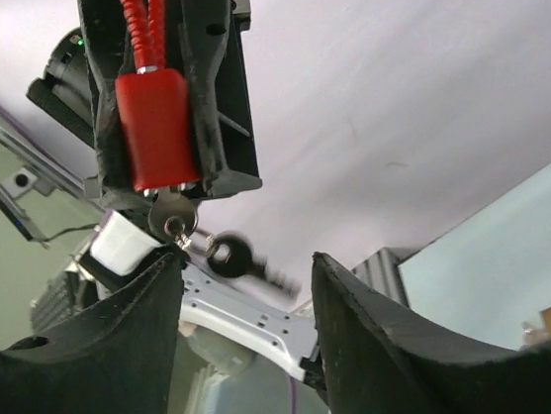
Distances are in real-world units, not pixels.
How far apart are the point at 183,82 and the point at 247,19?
0.345 feet

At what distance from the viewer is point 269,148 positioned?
2.348 ft

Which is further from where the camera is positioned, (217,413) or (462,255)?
(217,413)

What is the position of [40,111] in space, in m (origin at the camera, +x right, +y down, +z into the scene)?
(-0.404, -0.164, 0.703)

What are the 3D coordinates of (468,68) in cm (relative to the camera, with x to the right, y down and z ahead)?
(27.8, -20.0, 63.2)

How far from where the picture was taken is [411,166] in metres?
0.716

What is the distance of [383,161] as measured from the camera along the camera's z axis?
714 millimetres

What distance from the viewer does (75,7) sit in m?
0.613

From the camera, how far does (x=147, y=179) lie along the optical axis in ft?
0.356

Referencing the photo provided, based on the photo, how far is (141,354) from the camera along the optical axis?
8.4cm

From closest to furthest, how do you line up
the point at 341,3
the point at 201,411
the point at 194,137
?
the point at 194,137, the point at 341,3, the point at 201,411

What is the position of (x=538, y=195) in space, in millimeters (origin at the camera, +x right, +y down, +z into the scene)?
(359, -15, 602)

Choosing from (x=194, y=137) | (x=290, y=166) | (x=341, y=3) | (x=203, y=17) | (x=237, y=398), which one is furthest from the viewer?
(x=237, y=398)

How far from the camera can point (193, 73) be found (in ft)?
0.438

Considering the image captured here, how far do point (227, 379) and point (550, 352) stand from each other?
0.961 m

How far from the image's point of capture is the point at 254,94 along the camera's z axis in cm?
67.2

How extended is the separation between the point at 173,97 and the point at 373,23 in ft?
1.887

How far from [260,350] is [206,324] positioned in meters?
0.076

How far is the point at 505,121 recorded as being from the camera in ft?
2.183

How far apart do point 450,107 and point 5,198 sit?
68.6 cm

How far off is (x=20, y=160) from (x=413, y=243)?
733 mm

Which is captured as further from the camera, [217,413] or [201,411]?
[201,411]

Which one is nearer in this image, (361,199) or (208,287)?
(208,287)
